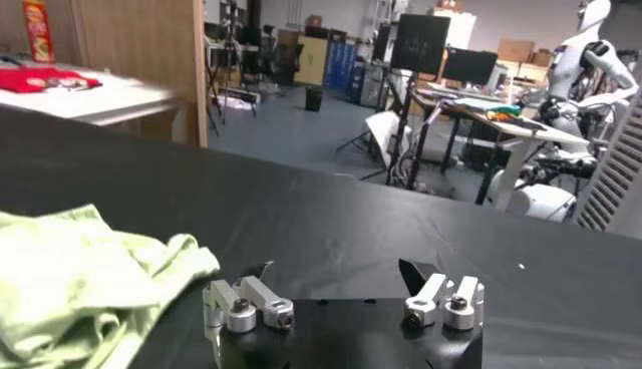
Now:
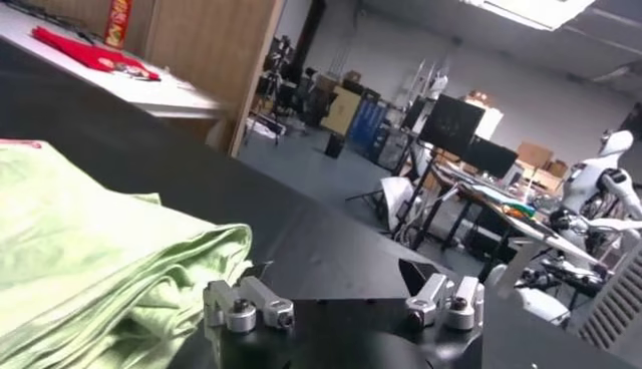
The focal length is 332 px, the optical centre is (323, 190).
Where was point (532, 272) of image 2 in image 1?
[531, 169]
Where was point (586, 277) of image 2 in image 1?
[581, 160]
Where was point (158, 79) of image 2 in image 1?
[99, 84]
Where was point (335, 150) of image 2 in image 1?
[315, 103]
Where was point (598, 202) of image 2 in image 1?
[585, 80]
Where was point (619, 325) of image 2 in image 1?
[616, 198]
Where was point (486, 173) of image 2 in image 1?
[469, 84]
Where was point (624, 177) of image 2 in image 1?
[607, 48]
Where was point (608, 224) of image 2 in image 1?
[598, 100]
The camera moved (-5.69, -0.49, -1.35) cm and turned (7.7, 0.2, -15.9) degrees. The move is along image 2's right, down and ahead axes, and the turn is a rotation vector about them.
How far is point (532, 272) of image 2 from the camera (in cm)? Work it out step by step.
Match in image 1: (531, 169)
Lens distortion: small
Without the rotation = (531, 169) rotated by (-7.7, -0.2, 15.9) degrees = (524, 271)
Disparity in x = 524 − 532 = -8 px, too small to triangulate
Estimated depth ≈ 177.5 cm
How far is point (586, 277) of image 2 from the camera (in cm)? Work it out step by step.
Match in image 1: (581, 160)
Lens distortion: small
Without the rotation = (581, 160) rotated by (-7.7, -0.2, 15.9) degrees = (574, 276)
Disparity in x = 574 − 586 = -12 px
Pixels from centre = 574 − 323 = 251 px
Depth = (focal length × move right − pixels from centre × move ahead) ÷ disparity = (332 × (-5.69) − 251 × (-1.35)) ÷ (-12) = (-1889.08 − (-338.85)) ÷ (-12) = -1550.23 ÷ (-12) = 129.2 cm
